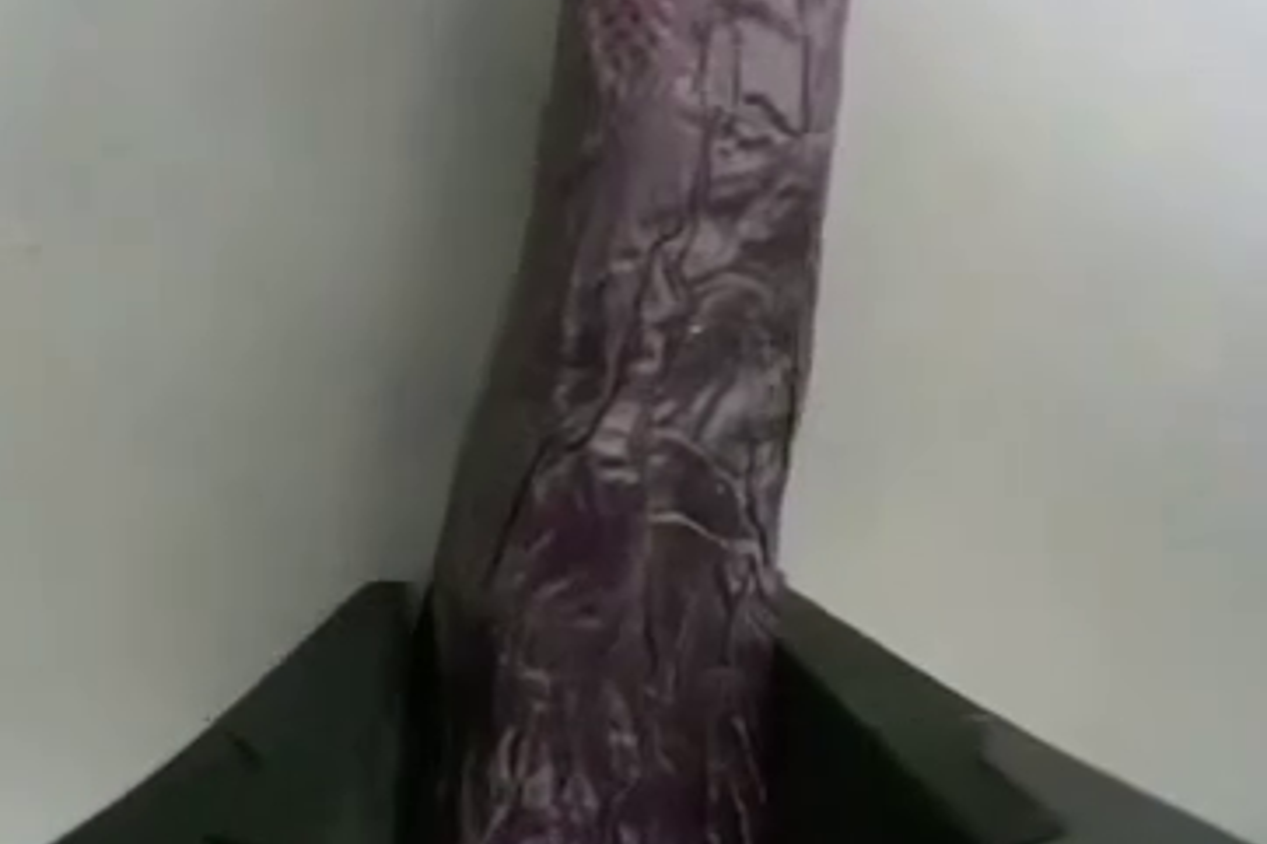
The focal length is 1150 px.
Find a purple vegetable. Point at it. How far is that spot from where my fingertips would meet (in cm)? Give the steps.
Where the fingertips would meet: at (594, 640), depth ≈ 10.9 cm
Purple vegetable: at (610, 530), depth ≈ 8.2 cm
Forward = object depth − fingertip depth = 8.2 − 10.9 = -2.7 cm
Right of the fingertips ≈ -0.1 cm
Down from the fingertips ≈ -1.2 cm
Straight-line distance = √(forward² + right² + down²) = √((-2.7)² + (-0.1)² + (-1.2)²) = 3.0 cm
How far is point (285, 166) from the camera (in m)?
0.097
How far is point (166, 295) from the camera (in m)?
0.099
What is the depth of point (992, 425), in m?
0.110
